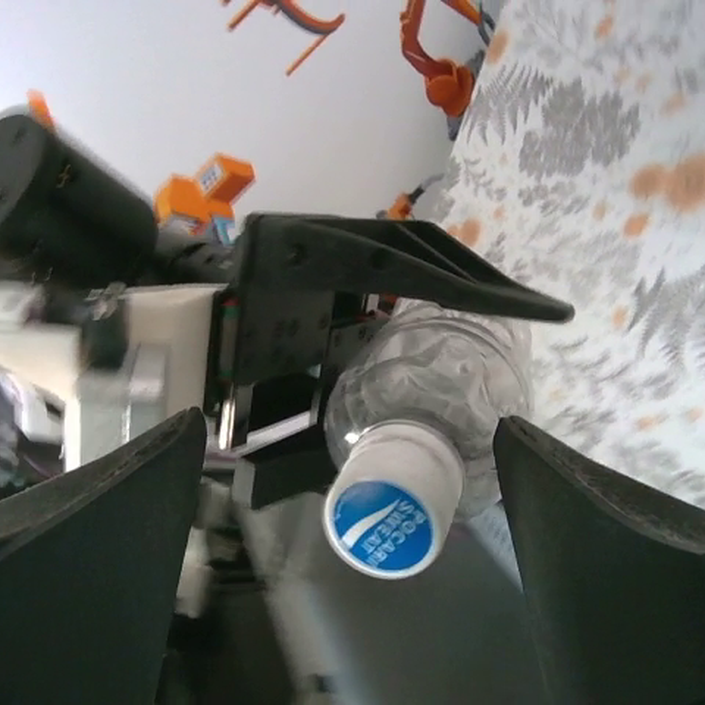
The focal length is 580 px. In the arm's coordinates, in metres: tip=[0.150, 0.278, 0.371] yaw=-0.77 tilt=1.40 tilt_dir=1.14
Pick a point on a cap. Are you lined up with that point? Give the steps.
Cap: at (382, 523)
Going straight down, the gripper lands at: (386, 428)
Offset right in the image ~ 0.011 m
Offset up in the image ~ -0.024 m
Image right, in the arm's axes = (cos(yaw), sin(yaw)) = (cos(-0.77), sin(-0.77)) = (0.718, -0.696)
Image up, in the arm's axes = (-sin(yaw), cos(yaw)) = (0.696, 0.718)
Move = offset right * image right + offset up * image up = 0.011 * (0.718, -0.696) + (-0.024) * (0.696, 0.718) = (-0.009, -0.025) m
Target = tip + move = (0.150, 0.278) + (-0.009, -0.025) = (0.141, 0.253) m
Distance to move = sqrt((-0.009)**2 + (-0.025)**2) = 0.027 m
Lined up (within 0.02 m)? 0.027 >= 0.02, so no
